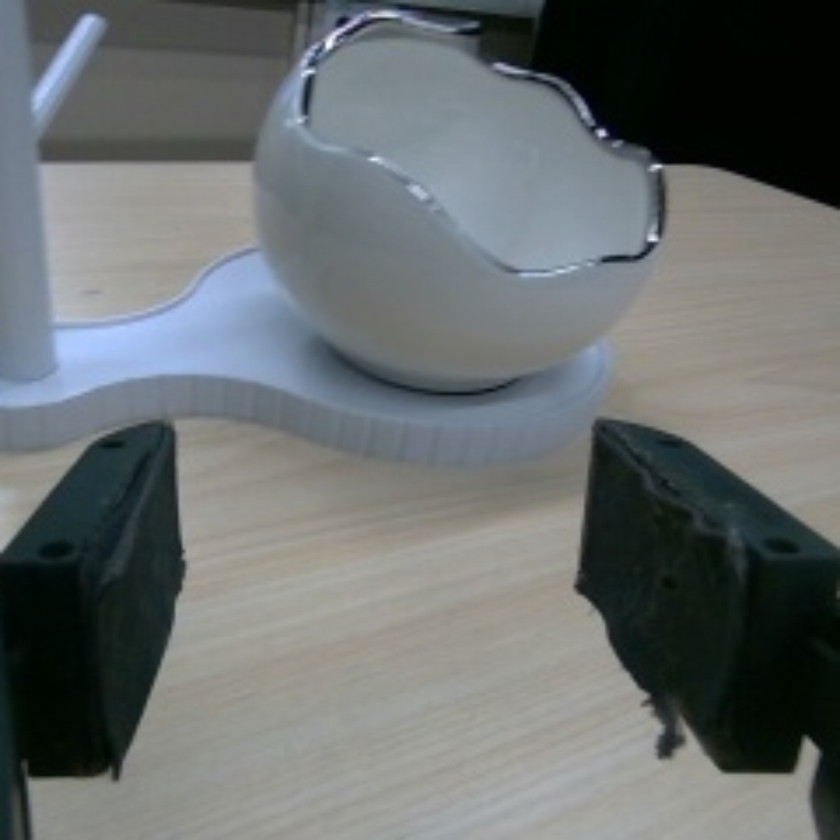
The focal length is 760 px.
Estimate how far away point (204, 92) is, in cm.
158.5
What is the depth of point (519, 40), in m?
1.781
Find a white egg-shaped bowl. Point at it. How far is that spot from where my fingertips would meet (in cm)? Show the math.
Where the fingertips would meet: pixel (389, 470), depth ~ 11.4 cm
White egg-shaped bowl: pixel (414, 253), depth ~ 20.5 cm
Forward = object depth - fingertip depth = 20.5 - 11.4 = 9.1 cm
Right of the fingertips ~ 1.5 cm
Down from the fingertips ~ -5.3 cm
Total distance = sqrt(forward**2 + right**2 + down**2) = sqrt(9.1**2 + 1.5**2 + (-5.3)**2) = 10.6 cm
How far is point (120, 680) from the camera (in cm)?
7.5
